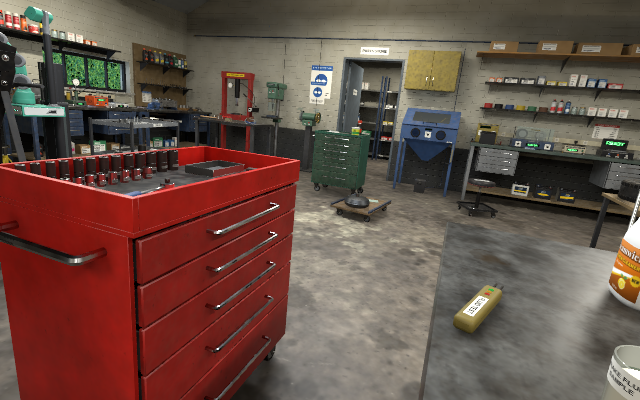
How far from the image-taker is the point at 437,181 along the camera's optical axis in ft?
20.251

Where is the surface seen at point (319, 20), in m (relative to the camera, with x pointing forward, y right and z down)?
(6.373, -0.009, -3.250)

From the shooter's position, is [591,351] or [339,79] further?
[339,79]

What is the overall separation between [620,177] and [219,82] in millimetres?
7016

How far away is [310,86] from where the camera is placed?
21.916 feet

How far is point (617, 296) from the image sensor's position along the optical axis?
60.7 cm

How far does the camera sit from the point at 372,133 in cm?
952.3

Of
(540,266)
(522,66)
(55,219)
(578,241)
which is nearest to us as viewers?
(540,266)

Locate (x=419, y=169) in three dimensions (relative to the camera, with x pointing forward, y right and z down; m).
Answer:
(6.245, 1.766, -0.541)

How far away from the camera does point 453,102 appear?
19.137 ft

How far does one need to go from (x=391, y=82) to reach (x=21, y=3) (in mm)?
7309

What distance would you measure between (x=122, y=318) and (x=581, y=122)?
20.944ft

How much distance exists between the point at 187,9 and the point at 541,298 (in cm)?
834.5

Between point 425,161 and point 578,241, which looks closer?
point 578,241

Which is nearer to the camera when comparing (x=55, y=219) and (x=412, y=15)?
(x=55, y=219)

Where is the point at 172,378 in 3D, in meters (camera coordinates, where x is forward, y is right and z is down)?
(0.915, -0.384, 0.464)

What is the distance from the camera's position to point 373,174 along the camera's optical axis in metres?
7.018

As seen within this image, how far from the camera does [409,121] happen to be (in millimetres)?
5573

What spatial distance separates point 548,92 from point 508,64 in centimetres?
72.6

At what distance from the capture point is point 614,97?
198.71 inches

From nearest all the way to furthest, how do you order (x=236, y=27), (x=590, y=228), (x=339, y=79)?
(x=590, y=228)
(x=339, y=79)
(x=236, y=27)

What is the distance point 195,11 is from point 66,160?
7.576 m

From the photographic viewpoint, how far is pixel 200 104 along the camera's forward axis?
7.680 metres
